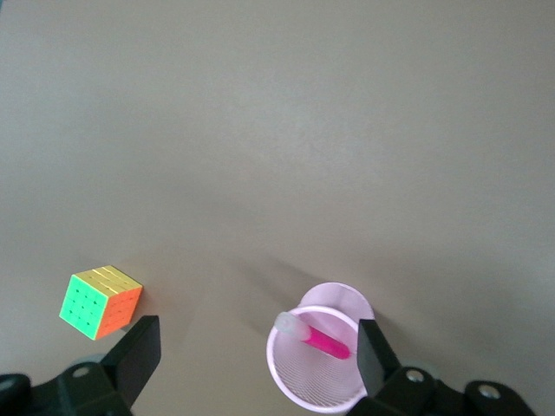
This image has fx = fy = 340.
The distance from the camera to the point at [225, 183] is 39.8 cm.
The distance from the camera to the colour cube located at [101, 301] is 38.9 cm.
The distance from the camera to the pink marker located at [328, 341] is 31.4 cm.
